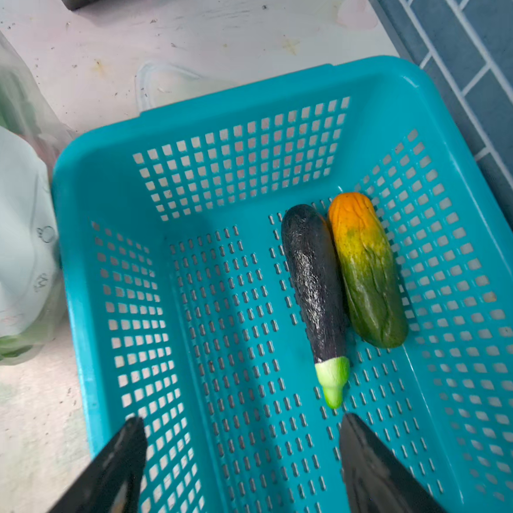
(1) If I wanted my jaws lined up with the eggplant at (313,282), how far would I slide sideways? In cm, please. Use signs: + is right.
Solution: 6.4
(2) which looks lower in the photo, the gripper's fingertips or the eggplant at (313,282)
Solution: the gripper's fingertips
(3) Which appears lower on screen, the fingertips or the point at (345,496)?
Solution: the point at (345,496)
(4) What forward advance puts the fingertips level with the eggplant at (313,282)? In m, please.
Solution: 0.146
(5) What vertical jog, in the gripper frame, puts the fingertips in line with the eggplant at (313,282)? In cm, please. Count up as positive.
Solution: -3.6
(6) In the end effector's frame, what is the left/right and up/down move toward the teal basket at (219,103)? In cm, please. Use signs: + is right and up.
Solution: -0.9, 8.6
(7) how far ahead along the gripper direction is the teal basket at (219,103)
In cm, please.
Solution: 16.5
